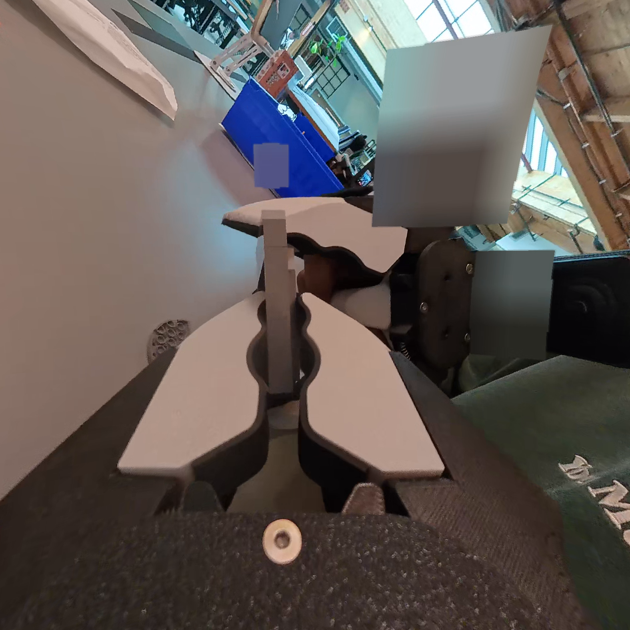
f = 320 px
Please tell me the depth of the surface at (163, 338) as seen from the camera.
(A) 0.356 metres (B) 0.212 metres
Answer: B
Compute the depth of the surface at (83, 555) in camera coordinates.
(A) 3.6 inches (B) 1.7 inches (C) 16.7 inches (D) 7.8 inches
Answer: B
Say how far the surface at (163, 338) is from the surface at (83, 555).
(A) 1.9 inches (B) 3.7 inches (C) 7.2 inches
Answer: C
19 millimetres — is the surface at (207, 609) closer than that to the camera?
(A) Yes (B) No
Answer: B
